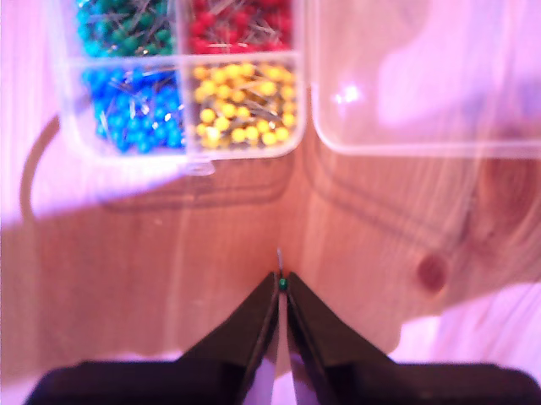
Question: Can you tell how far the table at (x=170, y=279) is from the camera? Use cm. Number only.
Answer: 13.2

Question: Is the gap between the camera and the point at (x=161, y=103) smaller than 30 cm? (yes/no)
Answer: yes

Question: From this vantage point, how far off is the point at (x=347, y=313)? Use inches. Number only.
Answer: 5.4

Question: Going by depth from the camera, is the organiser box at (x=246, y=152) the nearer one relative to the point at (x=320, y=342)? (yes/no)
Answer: no

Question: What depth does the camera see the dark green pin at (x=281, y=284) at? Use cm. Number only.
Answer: 12.7

